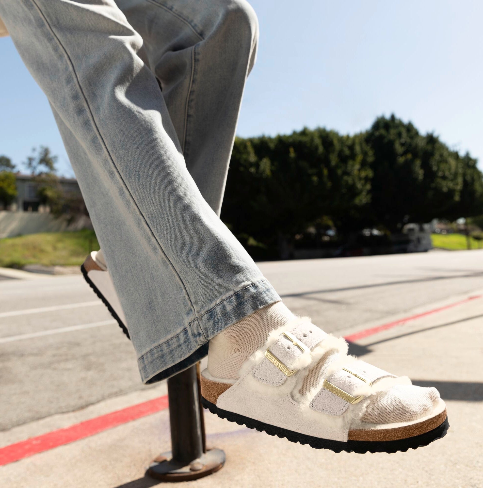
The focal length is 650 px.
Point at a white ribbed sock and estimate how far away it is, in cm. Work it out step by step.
Position in the image: (280, 315)
Endpoints: (217, 334), (430, 411)
Size in the image = √((430 − 217)² + (411 − 334)²) = 226 px
Actual size ≈ 23.0 cm
Distance from the camera = focal length × actual size / size in the image = 650 × 23.0 / 226 = 66.2 cm
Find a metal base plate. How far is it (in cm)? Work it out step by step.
Position in the image: (186, 471)
Endpoints: (146, 472), (224, 460)
Size in the image = √((224 − 146)² + (472 − 460)²) = 79 px
Actual size ≈ 10.9 cm
Distance from the camera = focal length × actual size / size in the image = 650 × 10.9 / 79 = 89.7 cm
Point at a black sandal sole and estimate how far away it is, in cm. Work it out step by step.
Position in the image: (332, 443)
Endpoints: (201, 402), (443, 435)
Size in the image = √((443 − 201)² + (435 − 402)²) = 244 px
Actual size ≈ 23.8 cm
Distance from the camera = focal length × actual size / size in the image = 650 × 23.8 / 244 = 63.4 cm
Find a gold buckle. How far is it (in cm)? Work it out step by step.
Position in the image: (344, 393)
Endpoints: (324, 387), (372, 383)
Size in the image = √((372 − 324)² + (387 − 383)²) = 48 px
Actual size ≈ 4.7 cm
Distance from the camera = focal length × actual size / size in the image = 650 × 4.7 / 48 = 63.6 cm
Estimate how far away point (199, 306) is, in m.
0.65
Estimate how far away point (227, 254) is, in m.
0.65
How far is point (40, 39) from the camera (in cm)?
70.8
